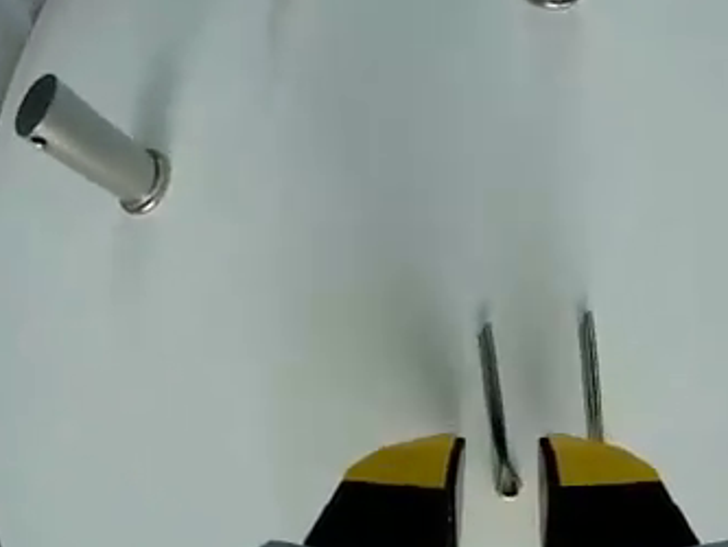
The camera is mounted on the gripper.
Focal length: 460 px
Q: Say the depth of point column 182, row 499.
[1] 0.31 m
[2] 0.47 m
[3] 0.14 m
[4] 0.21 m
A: [3] 0.14 m
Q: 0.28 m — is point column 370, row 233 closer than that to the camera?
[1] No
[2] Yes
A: [2] Yes
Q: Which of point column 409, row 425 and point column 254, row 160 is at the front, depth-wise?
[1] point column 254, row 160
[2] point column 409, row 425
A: [2] point column 409, row 425
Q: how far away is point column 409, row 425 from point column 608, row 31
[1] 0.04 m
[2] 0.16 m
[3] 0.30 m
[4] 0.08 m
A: [2] 0.16 m
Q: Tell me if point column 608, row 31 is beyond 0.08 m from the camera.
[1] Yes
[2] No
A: [1] Yes
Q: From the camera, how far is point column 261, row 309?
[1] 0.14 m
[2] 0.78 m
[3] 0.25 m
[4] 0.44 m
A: [1] 0.14 m
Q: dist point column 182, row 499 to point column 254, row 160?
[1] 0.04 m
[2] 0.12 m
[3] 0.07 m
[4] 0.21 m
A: [2] 0.12 m
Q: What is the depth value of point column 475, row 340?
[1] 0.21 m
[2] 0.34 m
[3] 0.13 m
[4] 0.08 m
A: [3] 0.13 m
